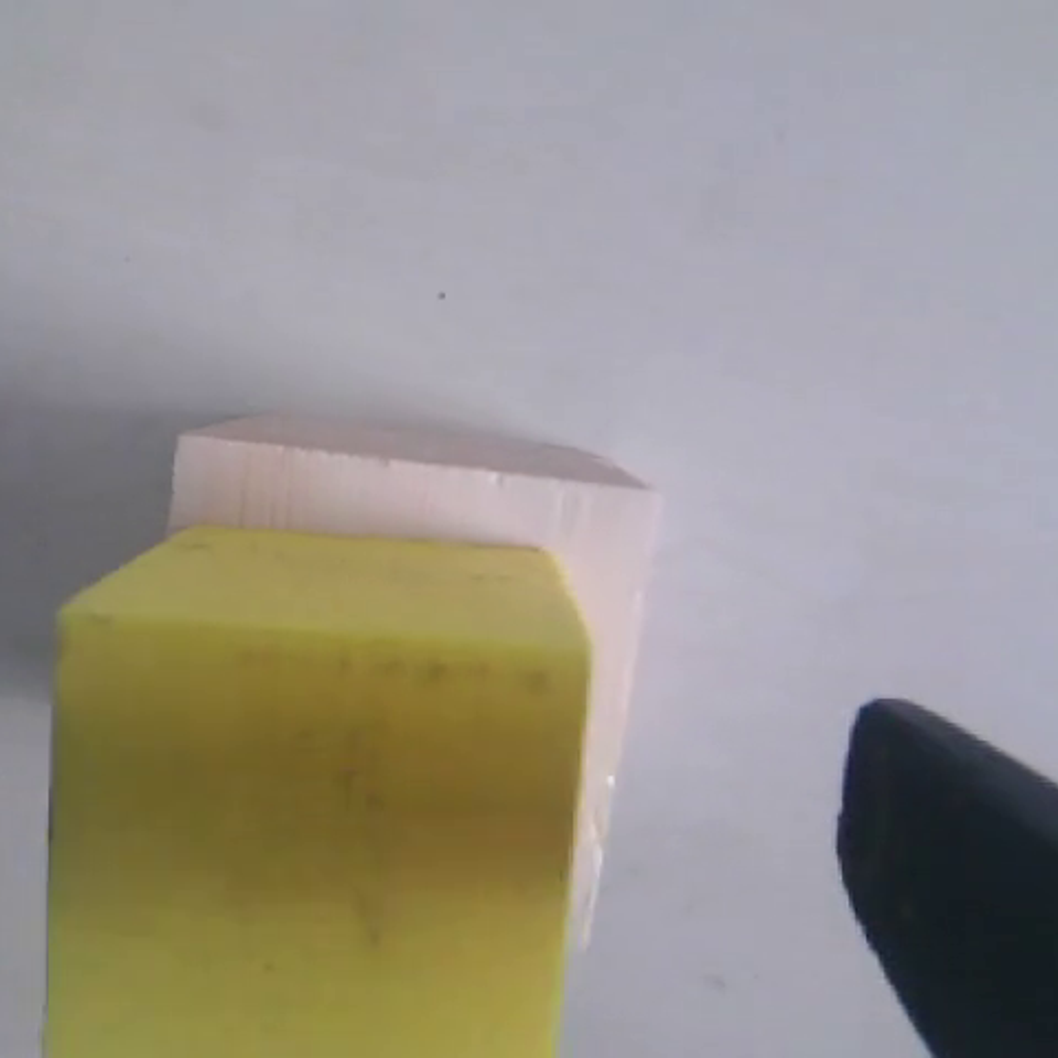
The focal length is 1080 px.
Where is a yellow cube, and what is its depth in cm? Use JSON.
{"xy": [320, 732], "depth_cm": 12.3}
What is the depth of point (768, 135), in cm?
24.3
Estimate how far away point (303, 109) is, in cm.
25.1
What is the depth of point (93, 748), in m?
0.125
